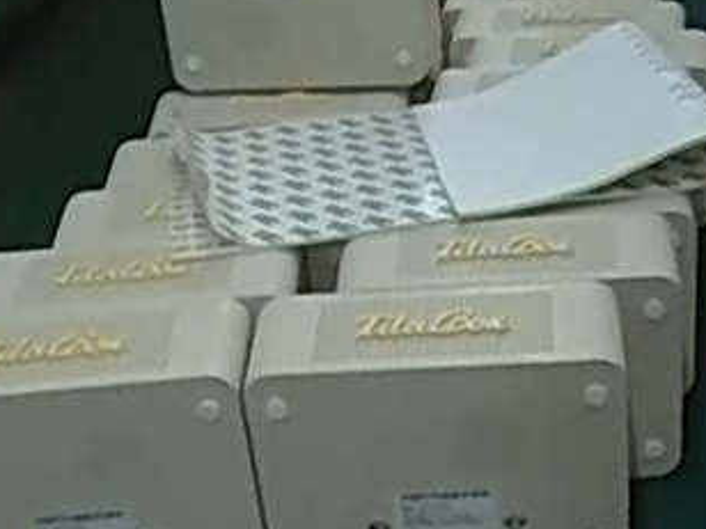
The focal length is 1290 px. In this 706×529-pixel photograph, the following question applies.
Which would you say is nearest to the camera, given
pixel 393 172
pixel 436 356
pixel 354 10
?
pixel 436 356

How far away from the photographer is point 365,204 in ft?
1.848

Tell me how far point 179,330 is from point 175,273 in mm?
45

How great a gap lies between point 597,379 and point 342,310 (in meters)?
0.102

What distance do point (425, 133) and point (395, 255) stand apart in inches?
4.39

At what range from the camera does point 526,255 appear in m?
0.511

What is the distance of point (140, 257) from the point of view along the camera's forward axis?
54.4 cm

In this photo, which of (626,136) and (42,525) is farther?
(626,136)

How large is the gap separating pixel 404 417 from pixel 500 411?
0.115ft

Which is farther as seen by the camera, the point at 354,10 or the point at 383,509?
the point at 354,10

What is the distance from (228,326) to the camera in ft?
1.632

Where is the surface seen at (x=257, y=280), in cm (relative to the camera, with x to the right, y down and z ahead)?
(-3.8, 0.6, 52.3)

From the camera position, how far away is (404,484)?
0.490 m

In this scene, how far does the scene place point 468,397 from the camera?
465mm

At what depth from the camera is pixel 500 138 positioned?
641 millimetres

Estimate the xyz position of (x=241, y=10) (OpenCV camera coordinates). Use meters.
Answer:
(-0.057, -0.132, 0.669)

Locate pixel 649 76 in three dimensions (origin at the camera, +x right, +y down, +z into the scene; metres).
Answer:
(0.140, -0.089, 0.600)

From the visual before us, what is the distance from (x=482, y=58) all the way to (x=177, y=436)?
328 millimetres

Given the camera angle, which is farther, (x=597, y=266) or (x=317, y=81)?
(x=317, y=81)

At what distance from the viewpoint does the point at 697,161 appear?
0.559m

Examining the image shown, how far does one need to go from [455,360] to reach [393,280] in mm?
61

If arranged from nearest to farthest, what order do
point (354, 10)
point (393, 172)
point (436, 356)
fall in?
point (436, 356)
point (393, 172)
point (354, 10)

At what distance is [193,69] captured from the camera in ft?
2.242
